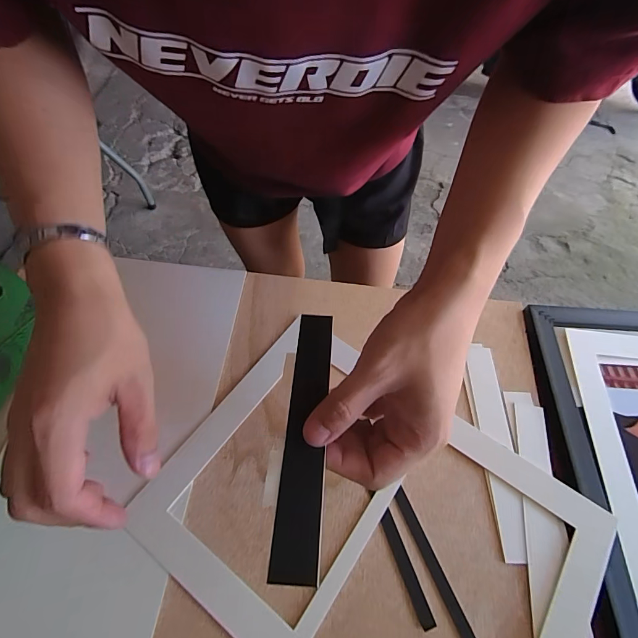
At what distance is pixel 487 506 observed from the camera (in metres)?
0.297

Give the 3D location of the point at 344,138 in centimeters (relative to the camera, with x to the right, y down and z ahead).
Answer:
(2.2, -15.0, 31.8)

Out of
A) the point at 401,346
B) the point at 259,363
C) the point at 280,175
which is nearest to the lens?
the point at 401,346

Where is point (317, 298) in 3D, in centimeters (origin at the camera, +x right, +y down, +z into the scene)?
(-0.2, -2.1, 38.9)

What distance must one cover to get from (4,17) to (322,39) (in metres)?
0.201

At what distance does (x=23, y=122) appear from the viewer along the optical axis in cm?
25.8

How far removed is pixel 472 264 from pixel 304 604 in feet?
0.825

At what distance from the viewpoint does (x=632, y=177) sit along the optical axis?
170.3 centimetres

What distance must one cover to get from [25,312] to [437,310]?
339mm

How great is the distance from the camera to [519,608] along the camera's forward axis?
10.38 inches

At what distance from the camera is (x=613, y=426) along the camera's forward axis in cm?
33.1

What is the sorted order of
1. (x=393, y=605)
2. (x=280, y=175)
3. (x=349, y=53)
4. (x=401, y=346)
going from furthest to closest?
(x=280, y=175), (x=393, y=605), (x=349, y=53), (x=401, y=346)

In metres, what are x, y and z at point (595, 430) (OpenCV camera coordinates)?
(0.239, 0.097, 0.327)

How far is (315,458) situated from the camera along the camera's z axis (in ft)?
0.741

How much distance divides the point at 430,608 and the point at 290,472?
0.496 ft

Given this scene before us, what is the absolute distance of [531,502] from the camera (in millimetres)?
294

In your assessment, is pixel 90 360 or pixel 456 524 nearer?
pixel 90 360

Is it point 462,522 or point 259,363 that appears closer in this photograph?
point 462,522

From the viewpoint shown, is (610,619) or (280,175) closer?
(610,619)

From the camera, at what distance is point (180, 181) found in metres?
1.582

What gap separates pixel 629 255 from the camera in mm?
1466

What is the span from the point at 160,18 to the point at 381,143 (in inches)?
7.05

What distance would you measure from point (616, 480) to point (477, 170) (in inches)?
10.80
